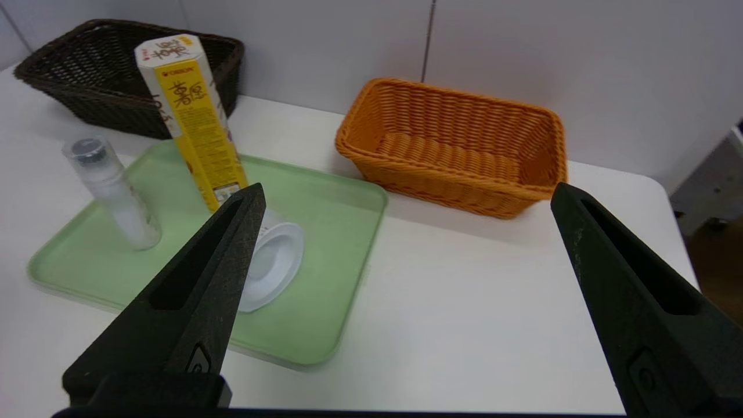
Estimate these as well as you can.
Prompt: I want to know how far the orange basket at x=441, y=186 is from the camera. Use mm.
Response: roughly 489 millimetres

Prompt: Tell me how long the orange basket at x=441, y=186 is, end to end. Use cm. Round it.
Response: roughly 29 centimetres

